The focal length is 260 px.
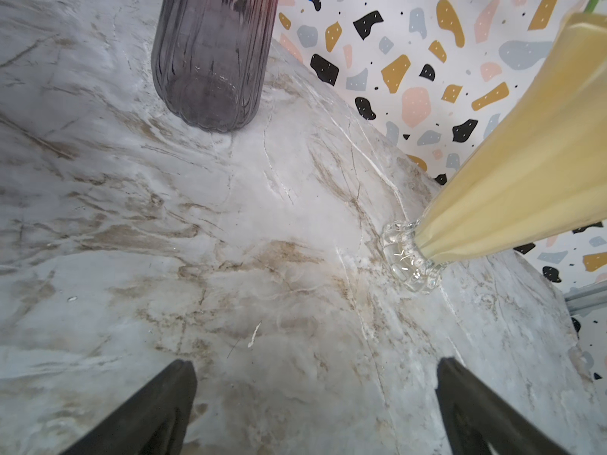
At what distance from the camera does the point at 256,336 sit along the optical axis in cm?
19.1

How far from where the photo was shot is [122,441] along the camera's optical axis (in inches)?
2.56

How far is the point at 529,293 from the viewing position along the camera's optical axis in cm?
41.8

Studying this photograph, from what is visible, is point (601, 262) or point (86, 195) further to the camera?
point (601, 262)

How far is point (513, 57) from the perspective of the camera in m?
0.351

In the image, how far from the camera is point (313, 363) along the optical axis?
200mm

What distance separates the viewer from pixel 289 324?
206 millimetres

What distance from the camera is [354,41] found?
1.389 feet

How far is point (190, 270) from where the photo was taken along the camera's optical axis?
193 millimetres

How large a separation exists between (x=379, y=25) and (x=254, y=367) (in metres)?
0.472

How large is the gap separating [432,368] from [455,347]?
0.050m

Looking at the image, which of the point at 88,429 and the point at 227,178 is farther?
the point at 227,178

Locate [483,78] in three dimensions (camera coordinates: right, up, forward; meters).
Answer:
(0.278, 0.214, 0.379)

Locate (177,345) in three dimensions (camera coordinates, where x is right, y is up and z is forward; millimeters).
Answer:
(-80, -70, 168)

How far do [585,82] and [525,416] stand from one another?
32.0 centimetres

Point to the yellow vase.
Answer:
[548,157]

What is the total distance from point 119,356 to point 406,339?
0.233 meters
